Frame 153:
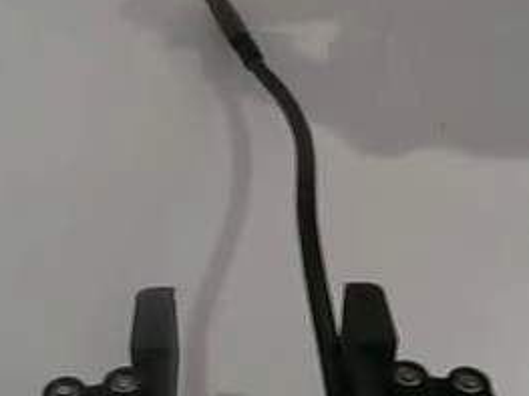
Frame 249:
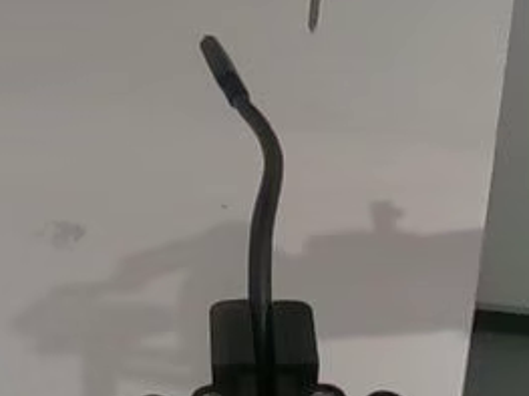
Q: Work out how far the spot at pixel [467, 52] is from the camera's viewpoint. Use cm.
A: 55.3cm
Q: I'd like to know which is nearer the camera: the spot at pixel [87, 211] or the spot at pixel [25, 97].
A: the spot at pixel [87, 211]
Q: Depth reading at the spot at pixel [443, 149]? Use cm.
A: 48.2cm
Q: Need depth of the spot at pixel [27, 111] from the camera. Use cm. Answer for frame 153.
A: 25.6cm
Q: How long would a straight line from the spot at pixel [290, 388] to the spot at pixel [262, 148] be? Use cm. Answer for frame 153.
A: 8.3cm
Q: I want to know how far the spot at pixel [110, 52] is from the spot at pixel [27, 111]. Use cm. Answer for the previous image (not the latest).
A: 3.7cm
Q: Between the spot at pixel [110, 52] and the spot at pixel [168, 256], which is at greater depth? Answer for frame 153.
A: the spot at pixel [110, 52]
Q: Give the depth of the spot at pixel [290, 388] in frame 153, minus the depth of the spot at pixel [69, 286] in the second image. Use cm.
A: -18.4cm
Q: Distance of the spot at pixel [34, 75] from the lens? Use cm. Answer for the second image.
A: 57.0cm
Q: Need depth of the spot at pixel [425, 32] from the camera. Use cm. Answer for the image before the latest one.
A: 29.8cm
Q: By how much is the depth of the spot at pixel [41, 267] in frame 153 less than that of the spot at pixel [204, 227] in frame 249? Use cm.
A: 21.6cm
